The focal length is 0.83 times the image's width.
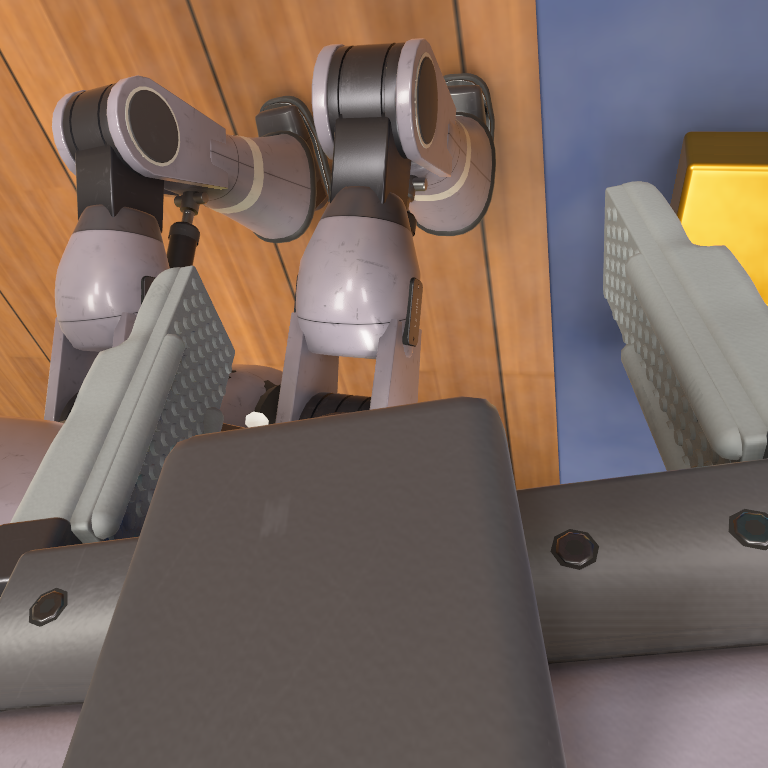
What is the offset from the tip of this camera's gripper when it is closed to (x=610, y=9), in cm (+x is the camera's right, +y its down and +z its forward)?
(6.9, -9.5, 5.1)

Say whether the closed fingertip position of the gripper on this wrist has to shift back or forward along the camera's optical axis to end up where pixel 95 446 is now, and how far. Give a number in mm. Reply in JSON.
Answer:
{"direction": "back", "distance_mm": 46}

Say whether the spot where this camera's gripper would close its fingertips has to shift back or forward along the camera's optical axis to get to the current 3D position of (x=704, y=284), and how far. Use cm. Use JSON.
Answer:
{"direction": "back", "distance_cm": 4.8}

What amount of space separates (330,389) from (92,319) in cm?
26.5

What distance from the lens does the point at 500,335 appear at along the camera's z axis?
4.191ft

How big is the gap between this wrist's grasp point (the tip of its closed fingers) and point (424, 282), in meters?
1.10

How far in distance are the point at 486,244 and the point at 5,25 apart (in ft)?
3.04

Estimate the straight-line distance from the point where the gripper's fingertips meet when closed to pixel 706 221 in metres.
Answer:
0.12

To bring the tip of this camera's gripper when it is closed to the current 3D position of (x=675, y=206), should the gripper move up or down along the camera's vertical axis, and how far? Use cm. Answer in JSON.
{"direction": "up", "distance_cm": 3.6}

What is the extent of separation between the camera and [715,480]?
0.229ft

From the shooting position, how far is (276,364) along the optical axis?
1529mm

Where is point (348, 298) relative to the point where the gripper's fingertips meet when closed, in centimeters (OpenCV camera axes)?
(-3.6, -5.1, 42.0)

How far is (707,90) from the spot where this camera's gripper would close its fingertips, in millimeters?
139

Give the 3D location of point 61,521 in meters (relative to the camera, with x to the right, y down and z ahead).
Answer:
(-0.049, 0.021, 0.098)

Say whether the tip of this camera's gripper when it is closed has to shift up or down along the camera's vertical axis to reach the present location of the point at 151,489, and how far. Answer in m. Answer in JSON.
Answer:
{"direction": "down", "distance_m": 0.045}

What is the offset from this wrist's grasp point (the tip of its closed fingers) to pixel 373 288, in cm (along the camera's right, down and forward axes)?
(-1.4, -6.0, 42.1)

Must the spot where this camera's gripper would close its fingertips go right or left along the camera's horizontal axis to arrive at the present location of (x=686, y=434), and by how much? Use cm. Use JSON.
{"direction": "right", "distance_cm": 4.7}

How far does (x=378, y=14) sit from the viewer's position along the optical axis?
3.083 feet

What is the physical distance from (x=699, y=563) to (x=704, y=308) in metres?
0.06

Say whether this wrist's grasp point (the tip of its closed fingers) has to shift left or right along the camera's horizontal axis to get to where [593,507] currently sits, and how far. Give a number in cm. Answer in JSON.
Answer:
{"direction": "right", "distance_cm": 1.9}
